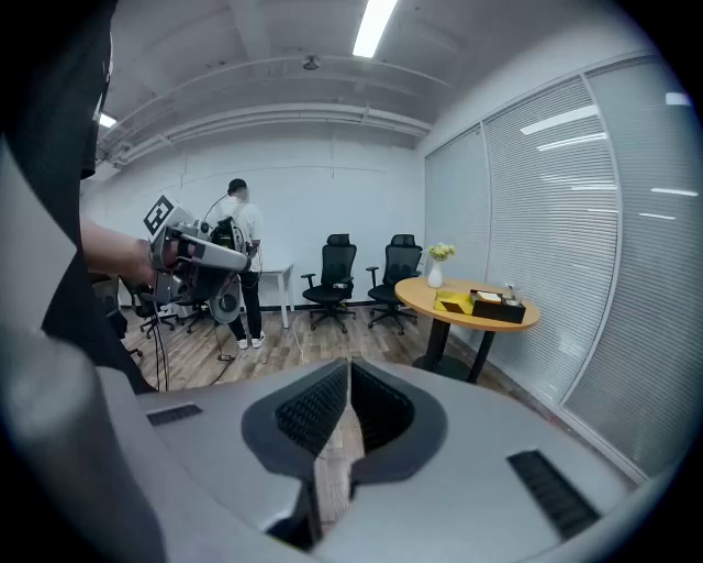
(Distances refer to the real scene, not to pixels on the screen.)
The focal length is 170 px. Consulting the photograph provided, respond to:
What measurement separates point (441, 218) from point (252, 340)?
2.685m

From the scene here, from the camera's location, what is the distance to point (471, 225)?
1480mm

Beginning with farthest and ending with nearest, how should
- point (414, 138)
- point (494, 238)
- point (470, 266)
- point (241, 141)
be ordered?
point (414, 138) → point (241, 141) → point (470, 266) → point (494, 238)

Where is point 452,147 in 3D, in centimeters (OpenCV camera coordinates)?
(121.2, -159.6, 152.0)

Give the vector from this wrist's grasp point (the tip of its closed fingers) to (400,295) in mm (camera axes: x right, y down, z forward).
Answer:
(302, 48, 886)

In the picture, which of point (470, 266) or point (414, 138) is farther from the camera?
point (414, 138)

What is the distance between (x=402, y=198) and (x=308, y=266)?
1775mm

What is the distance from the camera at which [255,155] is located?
74.93 inches

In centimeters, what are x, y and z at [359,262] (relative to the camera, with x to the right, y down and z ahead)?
(10.8, -24.9, 246.6)

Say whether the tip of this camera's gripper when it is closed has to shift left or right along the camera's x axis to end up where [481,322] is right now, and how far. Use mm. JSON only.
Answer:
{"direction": "right", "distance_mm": 582}

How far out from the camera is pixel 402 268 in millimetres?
2152

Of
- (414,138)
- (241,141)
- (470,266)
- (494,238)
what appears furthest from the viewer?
(414,138)

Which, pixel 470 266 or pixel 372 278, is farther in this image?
pixel 372 278

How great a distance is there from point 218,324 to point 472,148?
377.6 cm

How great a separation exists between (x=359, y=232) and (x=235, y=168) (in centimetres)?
213.5

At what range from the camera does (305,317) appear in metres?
2.265

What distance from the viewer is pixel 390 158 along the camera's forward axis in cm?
221.8

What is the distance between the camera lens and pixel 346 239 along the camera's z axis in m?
2.143

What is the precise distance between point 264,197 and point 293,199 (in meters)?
0.441

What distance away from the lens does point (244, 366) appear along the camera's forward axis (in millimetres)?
1240

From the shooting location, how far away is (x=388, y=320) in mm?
2189

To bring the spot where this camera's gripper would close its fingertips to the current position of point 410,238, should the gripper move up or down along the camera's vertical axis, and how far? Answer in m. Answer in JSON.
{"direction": "up", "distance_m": 0.589}

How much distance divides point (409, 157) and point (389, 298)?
7.453 feet

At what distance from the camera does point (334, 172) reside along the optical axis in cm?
215.4

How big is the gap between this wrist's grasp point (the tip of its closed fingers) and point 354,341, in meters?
1.745

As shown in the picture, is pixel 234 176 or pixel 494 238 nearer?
pixel 494 238

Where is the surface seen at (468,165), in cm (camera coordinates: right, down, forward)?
(125.2, -122.4, 136.0)
